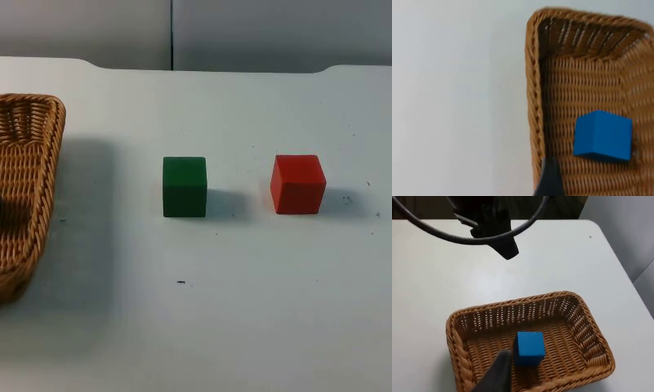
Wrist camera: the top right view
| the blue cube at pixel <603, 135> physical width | 0.073 metres. |
